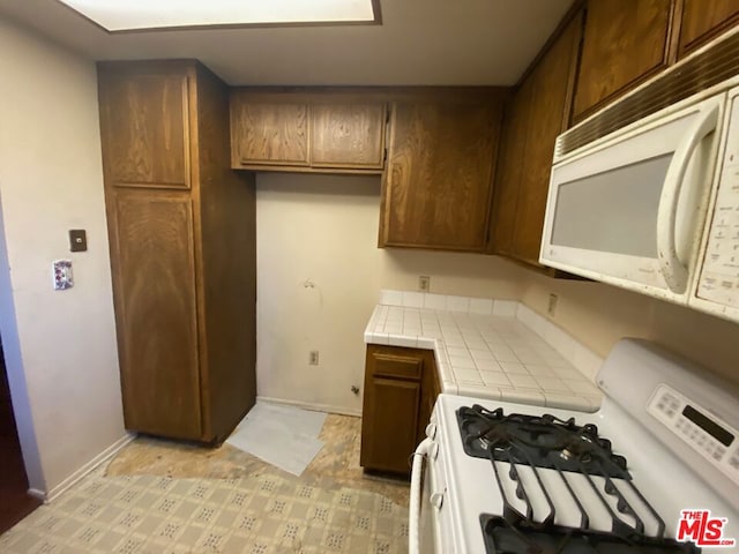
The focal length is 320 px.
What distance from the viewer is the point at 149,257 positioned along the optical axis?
6.11 ft

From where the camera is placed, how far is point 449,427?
3.19 ft

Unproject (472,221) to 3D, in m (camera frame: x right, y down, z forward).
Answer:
(0.61, -0.33, 1.90)

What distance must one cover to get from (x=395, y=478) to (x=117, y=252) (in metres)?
2.13

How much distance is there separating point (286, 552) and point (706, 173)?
1.94m

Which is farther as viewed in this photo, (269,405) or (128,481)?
(269,405)

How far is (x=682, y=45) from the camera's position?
0.64 meters

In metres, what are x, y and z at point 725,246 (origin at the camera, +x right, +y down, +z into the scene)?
(0.45, -0.04, 0.40)

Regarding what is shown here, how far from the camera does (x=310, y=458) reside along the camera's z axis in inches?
81.2

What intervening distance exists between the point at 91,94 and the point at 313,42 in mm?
1279

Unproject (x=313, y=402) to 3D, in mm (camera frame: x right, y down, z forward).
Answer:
(-455, 1017, 2604)

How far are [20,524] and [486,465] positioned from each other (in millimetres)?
2197

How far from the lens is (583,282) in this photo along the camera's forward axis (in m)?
1.45

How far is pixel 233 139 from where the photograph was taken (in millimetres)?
1990

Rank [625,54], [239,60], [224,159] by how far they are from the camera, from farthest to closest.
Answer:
1. [224,159]
2. [239,60]
3. [625,54]

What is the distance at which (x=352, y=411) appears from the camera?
8.41 feet

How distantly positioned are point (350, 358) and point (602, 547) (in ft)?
6.52

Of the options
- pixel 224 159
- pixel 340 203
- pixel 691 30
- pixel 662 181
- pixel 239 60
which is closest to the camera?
pixel 662 181

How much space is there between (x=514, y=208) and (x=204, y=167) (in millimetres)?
1667

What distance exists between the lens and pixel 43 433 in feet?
5.29

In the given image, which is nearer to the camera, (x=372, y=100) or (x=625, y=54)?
(x=625, y=54)

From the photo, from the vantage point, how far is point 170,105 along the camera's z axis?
1700 millimetres

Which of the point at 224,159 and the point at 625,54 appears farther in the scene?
the point at 224,159
